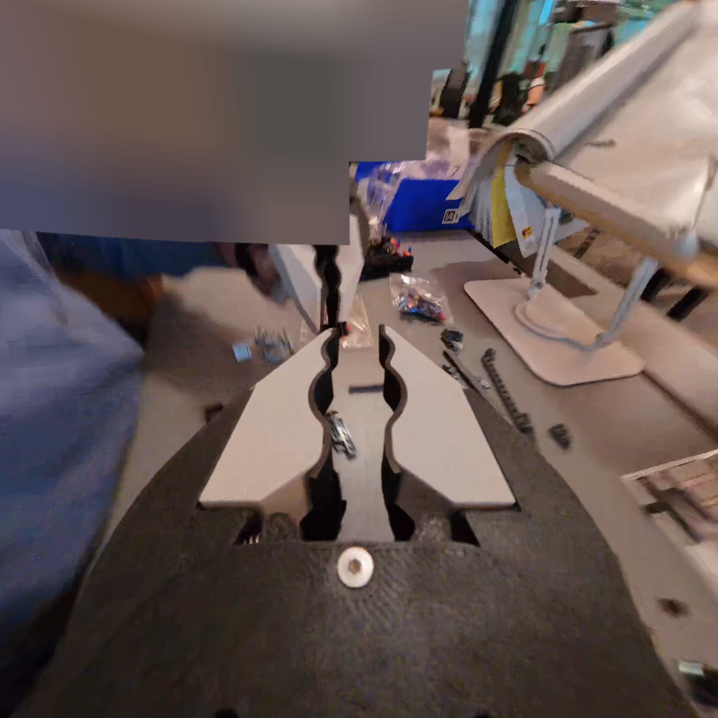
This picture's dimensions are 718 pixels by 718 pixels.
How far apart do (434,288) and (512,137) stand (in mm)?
212

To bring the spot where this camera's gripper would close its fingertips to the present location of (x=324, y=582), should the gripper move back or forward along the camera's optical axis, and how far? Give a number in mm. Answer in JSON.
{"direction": "back", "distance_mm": 105}

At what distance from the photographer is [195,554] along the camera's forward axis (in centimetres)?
5.4

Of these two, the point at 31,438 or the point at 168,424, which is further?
the point at 168,424

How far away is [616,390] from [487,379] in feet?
0.531

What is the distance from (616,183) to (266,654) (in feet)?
1.449

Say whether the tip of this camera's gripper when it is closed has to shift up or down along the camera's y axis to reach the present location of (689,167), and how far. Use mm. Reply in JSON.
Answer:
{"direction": "up", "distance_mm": 159}

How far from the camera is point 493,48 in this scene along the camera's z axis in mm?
871

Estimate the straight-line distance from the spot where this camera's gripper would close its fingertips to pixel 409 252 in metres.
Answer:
0.405

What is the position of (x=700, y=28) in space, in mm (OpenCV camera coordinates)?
(367, -355, 324)

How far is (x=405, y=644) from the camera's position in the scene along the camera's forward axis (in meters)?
0.042

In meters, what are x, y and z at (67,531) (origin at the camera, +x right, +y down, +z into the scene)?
(-0.170, 0.101, 0.175)

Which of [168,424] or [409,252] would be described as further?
[409,252]

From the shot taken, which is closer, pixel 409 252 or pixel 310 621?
pixel 310 621

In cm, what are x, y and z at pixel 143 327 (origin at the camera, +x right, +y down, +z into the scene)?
(-25.6, -3.7, 35.7)

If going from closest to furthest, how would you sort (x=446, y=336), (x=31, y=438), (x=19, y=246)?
(x=31, y=438) < (x=19, y=246) < (x=446, y=336)

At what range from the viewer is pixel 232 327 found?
1.200 feet

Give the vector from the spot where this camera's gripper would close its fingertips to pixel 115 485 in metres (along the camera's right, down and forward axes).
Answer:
(-0.183, 0.110, 0.074)

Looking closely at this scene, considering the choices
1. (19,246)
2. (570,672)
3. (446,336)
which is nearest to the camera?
(570,672)

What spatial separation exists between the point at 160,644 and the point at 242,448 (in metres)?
0.037

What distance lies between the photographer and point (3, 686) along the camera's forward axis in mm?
158

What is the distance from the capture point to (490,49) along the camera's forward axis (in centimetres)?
87.6

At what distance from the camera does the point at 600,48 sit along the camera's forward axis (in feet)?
1.869

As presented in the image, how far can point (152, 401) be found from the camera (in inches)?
11.07

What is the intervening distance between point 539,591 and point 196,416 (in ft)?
0.954

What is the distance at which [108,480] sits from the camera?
0.207m

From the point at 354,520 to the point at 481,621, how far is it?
20.7 centimetres
